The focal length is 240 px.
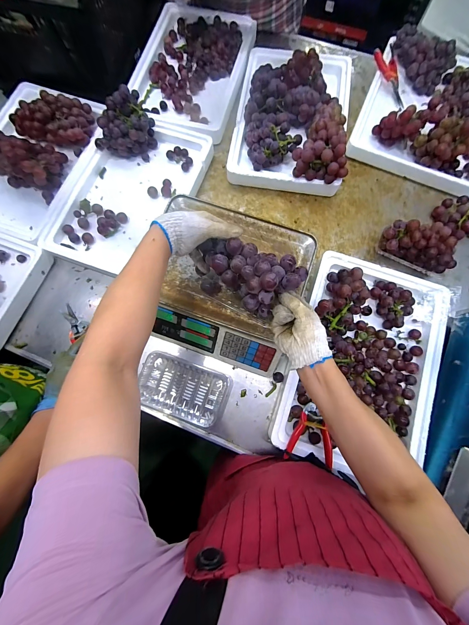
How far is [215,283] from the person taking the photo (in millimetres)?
464

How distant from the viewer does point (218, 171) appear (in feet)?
2.304

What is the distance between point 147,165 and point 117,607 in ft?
2.690

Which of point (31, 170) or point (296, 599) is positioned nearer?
point (296, 599)

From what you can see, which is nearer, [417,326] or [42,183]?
[417,326]

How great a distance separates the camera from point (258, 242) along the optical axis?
0.519m

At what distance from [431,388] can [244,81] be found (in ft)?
3.119

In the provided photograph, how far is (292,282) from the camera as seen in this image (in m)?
0.374

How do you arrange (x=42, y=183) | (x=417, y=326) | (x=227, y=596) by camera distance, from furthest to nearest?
(x=42, y=183), (x=417, y=326), (x=227, y=596)

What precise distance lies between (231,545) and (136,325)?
240 millimetres

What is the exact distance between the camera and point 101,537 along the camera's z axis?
17.4 cm

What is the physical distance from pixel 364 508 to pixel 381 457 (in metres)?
0.066

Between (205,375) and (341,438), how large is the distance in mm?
300

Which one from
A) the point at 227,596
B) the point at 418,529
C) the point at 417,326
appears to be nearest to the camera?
the point at 227,596

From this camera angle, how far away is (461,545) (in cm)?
24.5

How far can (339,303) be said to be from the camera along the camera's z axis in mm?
508

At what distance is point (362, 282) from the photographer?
50.3 cm

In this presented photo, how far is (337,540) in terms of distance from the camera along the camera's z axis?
220mm

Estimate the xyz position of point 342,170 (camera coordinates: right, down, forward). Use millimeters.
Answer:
(266, -348, 599)

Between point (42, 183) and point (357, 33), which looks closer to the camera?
point (42, 183)

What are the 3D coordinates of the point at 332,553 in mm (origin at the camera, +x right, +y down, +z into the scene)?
(82, 203, 205)

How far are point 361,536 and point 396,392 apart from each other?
15.02 inches

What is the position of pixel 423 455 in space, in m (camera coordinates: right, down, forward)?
(0.378, 0.285, 0.488)
